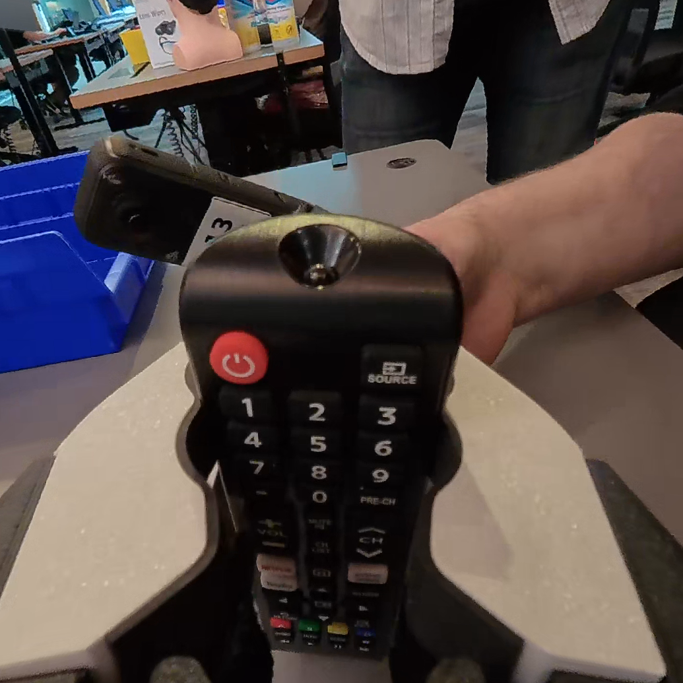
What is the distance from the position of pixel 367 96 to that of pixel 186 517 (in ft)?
3.185

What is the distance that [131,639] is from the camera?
0.194 ft

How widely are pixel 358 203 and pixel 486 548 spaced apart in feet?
1.744

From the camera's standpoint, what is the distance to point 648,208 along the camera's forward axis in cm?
30.9

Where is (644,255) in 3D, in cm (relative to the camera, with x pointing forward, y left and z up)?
(31.5, -17.1, 4.6)

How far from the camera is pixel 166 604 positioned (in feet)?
0.205

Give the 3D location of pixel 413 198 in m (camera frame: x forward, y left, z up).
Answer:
(0.568, -0.072, 0.142)

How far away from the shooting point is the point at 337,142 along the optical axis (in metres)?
2.209

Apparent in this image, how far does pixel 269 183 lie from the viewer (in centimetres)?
67.9

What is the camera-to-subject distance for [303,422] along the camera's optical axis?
95 mm

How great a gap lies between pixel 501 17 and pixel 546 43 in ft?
0.251

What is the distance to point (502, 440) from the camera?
9.3 cm

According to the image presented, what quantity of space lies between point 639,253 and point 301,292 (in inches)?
11.44

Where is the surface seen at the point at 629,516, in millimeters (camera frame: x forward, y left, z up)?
(78, -42, -26)

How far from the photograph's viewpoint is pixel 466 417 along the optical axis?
99 millimetres

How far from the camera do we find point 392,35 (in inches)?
33.15
